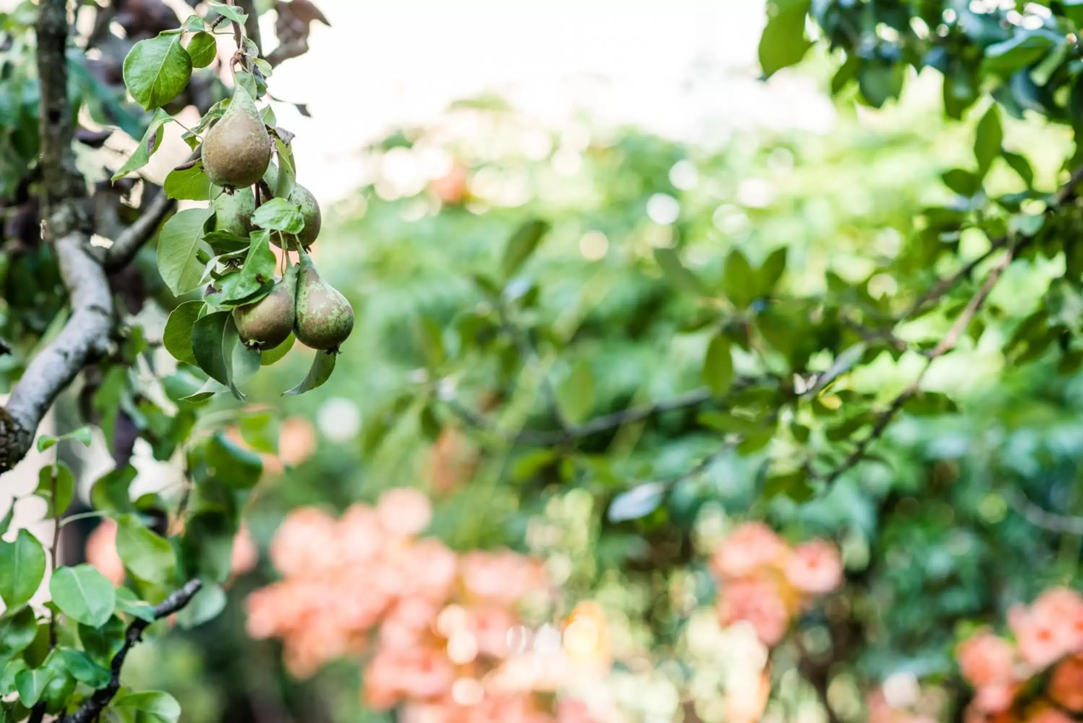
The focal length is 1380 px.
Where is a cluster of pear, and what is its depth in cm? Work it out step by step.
Location: (235, 217)
Edges: (226, 108), (313, 347)
Span in the image = √((313 - 226)² + (347 - 108)²) = 254 px
True span ≈ 18.9 cm
Distance from the camera = focal length · true span / span in the image = 1380 · 18.9 / 254 = 102.7 cm
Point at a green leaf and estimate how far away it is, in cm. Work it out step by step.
Location: (182, 250)
Edges: (175, 295), (188, 208)
Span in the image = √((188 - 175)² + (295 - 208)²) = 88 px
True span ≈ 7.1 cm
Distance from the camera = focal length · true span / span in the image = 1380 · 7.1 / 88 = 111.3 cm
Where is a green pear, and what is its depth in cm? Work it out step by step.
Location: (237, 144)
Edges: (230, 186), (246, 90)
Span in the image = √((246 - 230)² + (186 - 90)²) = 97 px
True span ≈ 7.2 cm
Distance from the camera = focal length · true span / span in the image = 1380 · 7.2 / 97 = 102.4 cm
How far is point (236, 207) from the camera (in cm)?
107.2
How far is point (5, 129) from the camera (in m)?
1.65
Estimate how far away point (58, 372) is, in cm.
131.4
